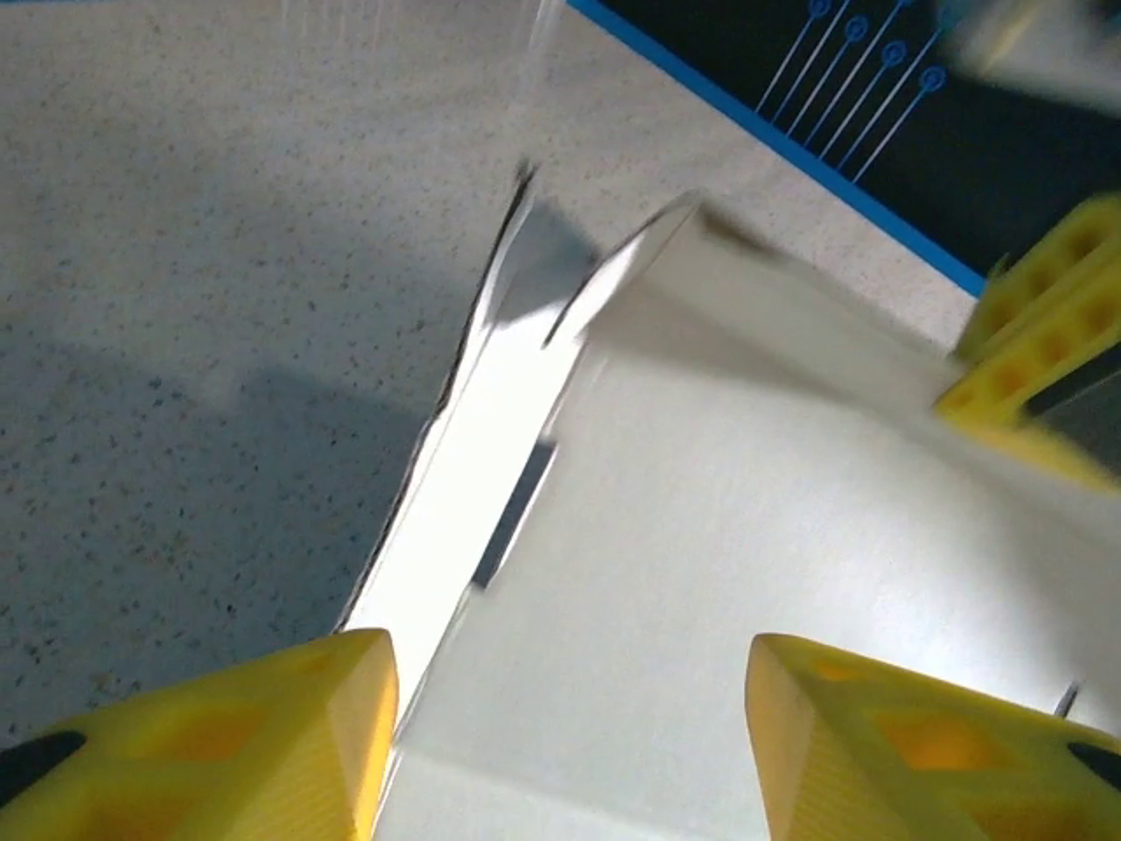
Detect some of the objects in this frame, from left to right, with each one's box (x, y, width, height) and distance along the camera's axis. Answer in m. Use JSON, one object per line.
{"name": "white cardboard box", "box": [345, 184, 776, 657], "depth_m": 0.172}
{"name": "black mat", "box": [571, 0, 550, 293], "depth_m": 0.569}

